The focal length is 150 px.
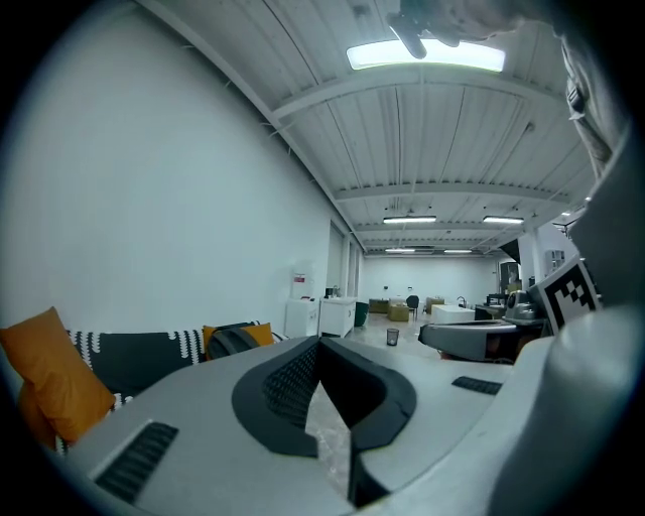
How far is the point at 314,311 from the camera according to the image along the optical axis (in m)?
1.835

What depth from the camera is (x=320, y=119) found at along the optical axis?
1.446 meters

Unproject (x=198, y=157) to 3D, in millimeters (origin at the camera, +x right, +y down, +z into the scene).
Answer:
(-927, -751, 809)

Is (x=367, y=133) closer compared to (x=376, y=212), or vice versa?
(x=367, y=133)

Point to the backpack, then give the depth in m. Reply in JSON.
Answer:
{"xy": [229, 340], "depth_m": 0.771}

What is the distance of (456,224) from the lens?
364.4 cm

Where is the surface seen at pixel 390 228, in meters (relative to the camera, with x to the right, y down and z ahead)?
(2.026, -0.934, 4.342)

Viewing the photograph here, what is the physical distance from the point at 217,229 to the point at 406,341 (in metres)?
3.652

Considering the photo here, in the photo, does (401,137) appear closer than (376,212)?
Yes

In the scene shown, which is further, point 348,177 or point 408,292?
point 408,292

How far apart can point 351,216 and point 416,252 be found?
363.0 cm

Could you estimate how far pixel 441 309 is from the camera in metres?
3.418

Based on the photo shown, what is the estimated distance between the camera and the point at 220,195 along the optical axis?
103.3cm

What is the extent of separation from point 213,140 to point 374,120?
171.6cm

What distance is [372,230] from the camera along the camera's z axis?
14.917ft

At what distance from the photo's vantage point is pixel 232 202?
3.763 feet

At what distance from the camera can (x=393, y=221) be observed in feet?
10.788

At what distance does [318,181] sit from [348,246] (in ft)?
8.739
